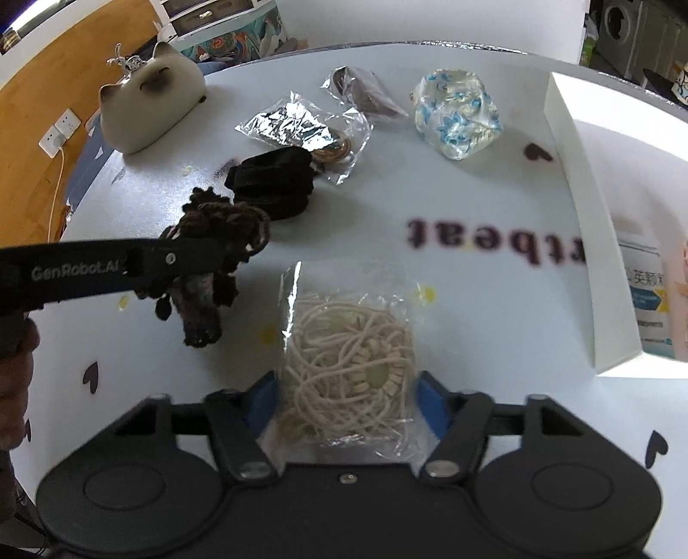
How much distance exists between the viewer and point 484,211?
0.214 m

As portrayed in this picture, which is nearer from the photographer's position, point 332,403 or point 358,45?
point 332,403

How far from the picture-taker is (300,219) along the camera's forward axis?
240 millimetres

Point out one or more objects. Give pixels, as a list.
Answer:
- printed packet (649, 297)

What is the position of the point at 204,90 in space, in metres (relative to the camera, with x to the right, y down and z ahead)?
(-0.230, -0.326, 0.386)

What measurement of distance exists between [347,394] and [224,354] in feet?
0.370

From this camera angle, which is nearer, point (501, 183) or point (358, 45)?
point (501, 183)

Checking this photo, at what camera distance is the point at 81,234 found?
1.038ft

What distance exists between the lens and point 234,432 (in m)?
0.070

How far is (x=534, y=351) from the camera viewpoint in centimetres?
16.8

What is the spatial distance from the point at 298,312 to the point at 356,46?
44.3 cm

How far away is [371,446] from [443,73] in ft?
0.933

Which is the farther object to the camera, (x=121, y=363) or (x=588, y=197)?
(x=121, y=363)

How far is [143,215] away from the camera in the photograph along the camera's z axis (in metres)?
0.291

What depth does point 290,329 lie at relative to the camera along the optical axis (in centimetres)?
14.8

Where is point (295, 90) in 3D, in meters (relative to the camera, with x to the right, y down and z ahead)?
(-0.070, -0.261, 0.334)

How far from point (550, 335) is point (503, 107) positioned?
24.2 centimetres

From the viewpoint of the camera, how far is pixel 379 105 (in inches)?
10.35
